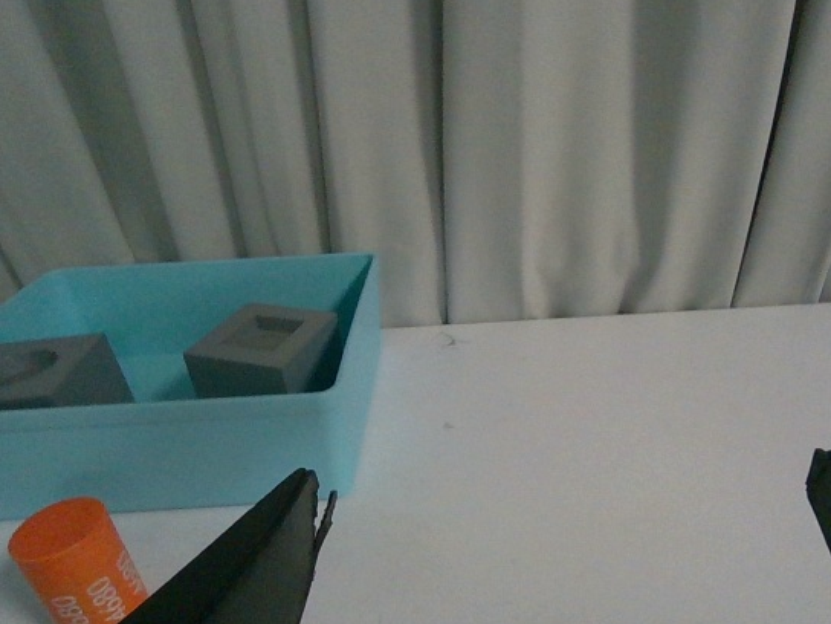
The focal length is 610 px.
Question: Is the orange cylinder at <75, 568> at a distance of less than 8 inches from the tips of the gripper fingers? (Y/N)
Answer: N.

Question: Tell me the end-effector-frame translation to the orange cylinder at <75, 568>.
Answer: Left: 9.3 inches, then down: 8.1 inches, then forward: 5.8 inches.

